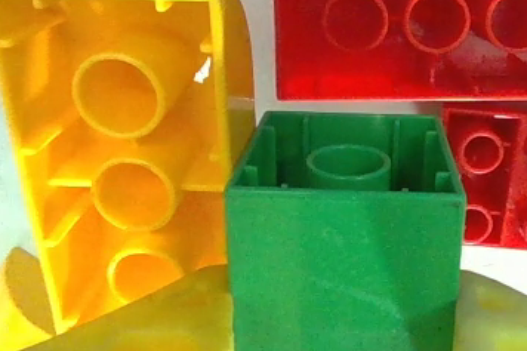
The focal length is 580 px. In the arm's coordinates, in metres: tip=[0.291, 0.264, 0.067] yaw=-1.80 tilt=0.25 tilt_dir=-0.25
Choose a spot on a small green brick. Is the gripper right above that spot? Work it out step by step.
Small green brick: at (345, 203)
Spot straight below the gripper: (346, 304)
Gap right in the picture ≈ 0.000 m
Gap up in the picture ≈ 0.024 m
Picture right, in the arm's axes = (cos(yaw), sin(yaw)) = (cos(-1.80), sin(-1.80)) = (-0.227, -0.974)
Picture up, in the arm's axes = (-sin(yaw), cos(yaw)) = (0.974, -0.227)
Move = gap right × picture right + gap up × picture up = 0.000 × (-0.227, -0.974) + 0.024 × (0.974, -0.227) = (0.023, -0.005) m
Target = tip + move = (0.291, 0.264) + (0.023, -0.005) = (0.314, 0.259) m
Distance to move = √(0.023² + (-0.005)²) = 0.024 m
Lined up (within 0.02 m)? 0.024 ≥ 0.02, so no
